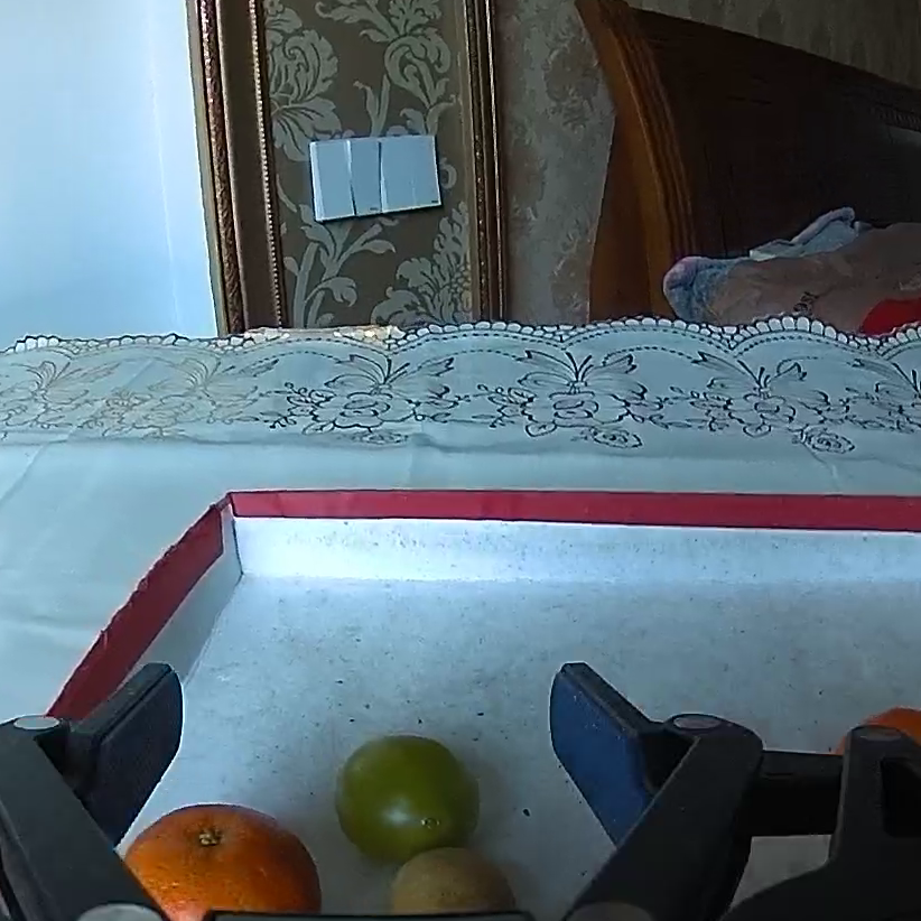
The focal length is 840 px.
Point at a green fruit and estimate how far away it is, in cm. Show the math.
Position in the image: (405, 797)
Edge pixels: (337, 816), (470, 776)
Apparent span = √((470 − 337)² + (816 − 776)²) = 139 px
True span ≈ 3.2 cm
Depth = focal length × true span ÷ apparent span = 840 × 3.2 ÷ 139 = 19.3 cm
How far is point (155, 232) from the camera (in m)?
0.85
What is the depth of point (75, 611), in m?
0.30
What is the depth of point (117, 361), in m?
0.60
